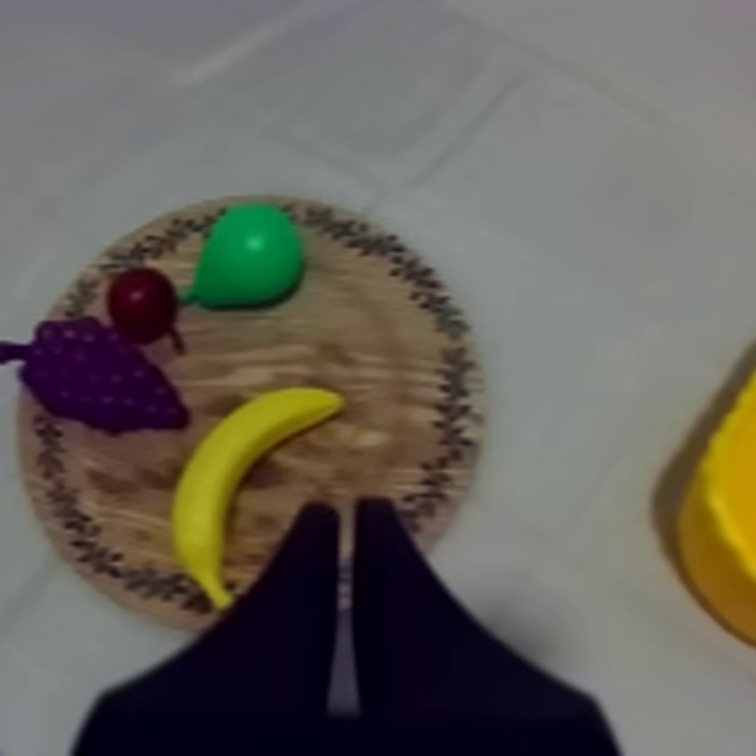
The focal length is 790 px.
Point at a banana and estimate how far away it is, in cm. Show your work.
Pixel: (286, 411)
Edges: (187, 571), (291, 389)
Size in the image = sqrt((291 - 187)^2 + (571 - 389)^2) = 210 px
Physical size ≈ 12.4 cm
Distance from the camera = focal length * physical size / size in the image = 790 * 12.4 / 210 = 46.6 cm
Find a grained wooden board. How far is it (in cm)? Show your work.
Pixel: (364, 336)
Edges: (25, 478), (463, 319)
Size in the image = sqrt((463 - 25)^2 + (478 - 319)^2) = 466 px
Physical size ≈ 30.6 cm
Distance from the camera = focal length * physical size / size in the image = 790 * 30.6 / 466 = 51.9 cm
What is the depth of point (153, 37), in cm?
64.3
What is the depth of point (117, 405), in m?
0.459
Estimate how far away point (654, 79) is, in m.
0.591
